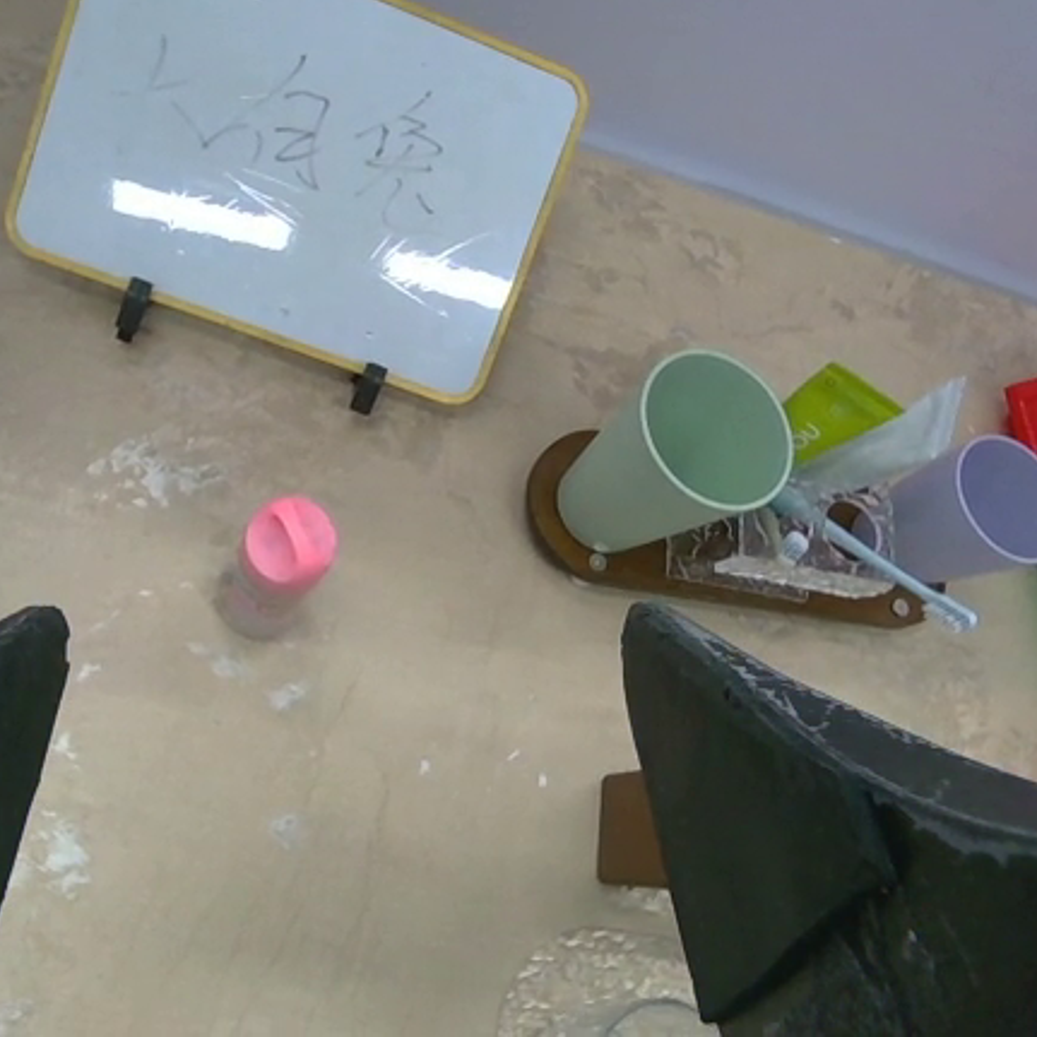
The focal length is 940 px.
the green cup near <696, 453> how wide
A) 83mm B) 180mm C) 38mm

A

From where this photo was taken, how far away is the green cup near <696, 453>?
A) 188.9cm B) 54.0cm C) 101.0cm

B

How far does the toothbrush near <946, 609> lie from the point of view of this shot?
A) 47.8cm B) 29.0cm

A

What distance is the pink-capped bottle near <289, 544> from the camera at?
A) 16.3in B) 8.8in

A

